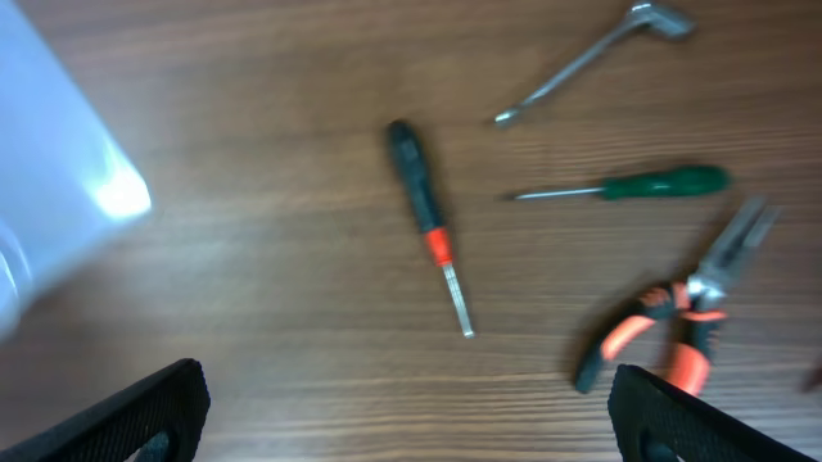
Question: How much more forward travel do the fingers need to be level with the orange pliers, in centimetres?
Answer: Roughly 14.4 cm.

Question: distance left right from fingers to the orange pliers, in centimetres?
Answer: From here, 17.3 cm to the right.

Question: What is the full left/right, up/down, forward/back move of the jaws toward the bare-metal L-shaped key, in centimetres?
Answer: 16.6 cm to the right, 8.4 cm up and 22.4 cm forward, relative to the hand.

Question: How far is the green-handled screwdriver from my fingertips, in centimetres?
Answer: I'd put it at 24.3 cm.

